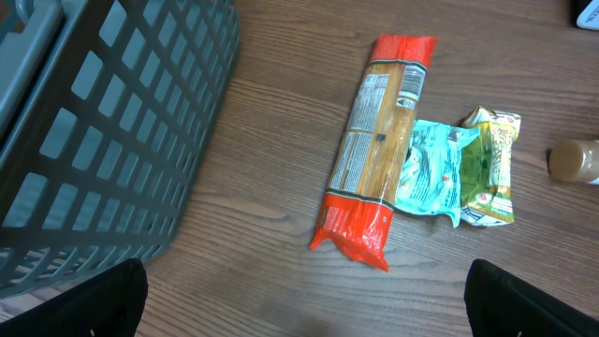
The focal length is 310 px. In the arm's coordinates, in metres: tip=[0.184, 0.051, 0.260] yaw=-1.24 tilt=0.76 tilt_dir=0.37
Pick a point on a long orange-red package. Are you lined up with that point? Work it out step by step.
Long orange-red package: pixel (357, 212)
Going straight down, the gripper lands at: (308, 268)
Gap right in the image: about 0.053 m
Gap up in the image: about 0.058 m
Image right, in the arm's axes = (cos(yaw), sin(yaw)) = (cos(-1.24), sin(-1.24)) = (0.325, -0.946)
Image up, in the arm's axes = (-sin(yaw), cos(yaw)) = (0.946, 0.325)
Move = gap right * image right + gap up * image up = 0.053 * (0.325, -0.946) + 0.058 * (0.946, 0.325) = (0.072, -0.031) m
Goal = tip + move = (0.184, 0.051) + (0.072, -0.031) = (0.256, 0.020) m
Length of the move = sqrt(0.072^2 + (-0.031)^2) = 0.078 m
Lined up (within 0.02 m)? 0.078 >= 0.02, so no
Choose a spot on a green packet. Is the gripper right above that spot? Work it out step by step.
Green packet: pixel (488, 210)
Going straight down, the gripper lands at: (308, 268)
Gap right in the image: about 0.187 m
Gap up in the image: about 0.059 m
Image right, in the arm's axes = (cos(yaw), sin(yaw)) = (cos(-1.24), sin(-1.24)) = (0.325, -0.946)
Image up, in the arm's axes = (-sin(yaw), cos(yaw)) = (0.946, 0.325)
Move = gap right * image right + gap up * image up = 0.187 * (0.325, -0.946) + 0.059 * (0.946, 0.325) = (0.117, -0.158) m
Goal = tip + move = (0.184, 0.051) + (0.117, -0.158) = (0.301, -0.107) m
Length of the move = sqrt(0.117^2 + (-0.158)^2) = 0.197 m
Lined up (within 0.02 m)? 0.197 >= 0.02, so no
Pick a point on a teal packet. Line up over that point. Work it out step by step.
Teal packet: pixel (427, 195)
Going straight down, the gripper lands at: (308, 268)
Gap right in the image: about 0.133 m
Gap up in the image: about 0.079 m
Image right, in the arm's axes = (cos(yaw), sin(yaw)) = (cos(-1.24), sin(-1.24)) = (0.325, -0.946)
Image up, in the arm's axes = (-sin(yaw), cos(yaw)) = (0.946, 0.325)
Move = gap right * image right + gap up * image up = 0.133 * (0.325, -0.946) + 0.079 * (0.946, 0.325) = (0.118, -0.100) m
Goal = tip + move = (0.184, 0.051) + (0.118, -0.100) = (0.302, -0.049) m
Length of the move = sqrt(0.118^2 + (-0.100)^2) = 0.155 m
Lined up before moving (within 0.02 m)? 0.155 >= 0.02, so no
